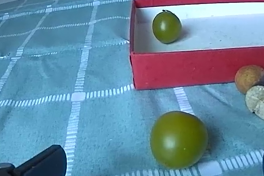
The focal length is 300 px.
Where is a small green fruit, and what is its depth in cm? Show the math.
Pixel: (167, 26)
Opposite edges: (155, 16), (178, 39)
Span in pixels = sqrt((178 - 155)**2 + (39 - 16)**2) = 33 px
Actual span ~ 3.6 cm
Distance from the camera = focal length * actual span / span in pixels = 300 * 3.6 / 33 = 32.7 cm
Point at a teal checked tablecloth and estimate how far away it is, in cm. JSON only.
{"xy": [12, 77], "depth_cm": 29.1}
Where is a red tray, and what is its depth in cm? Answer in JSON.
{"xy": [214, 65], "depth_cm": 24.5}
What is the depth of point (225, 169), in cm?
17.1
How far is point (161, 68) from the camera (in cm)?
24.3
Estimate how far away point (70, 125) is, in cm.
21.9
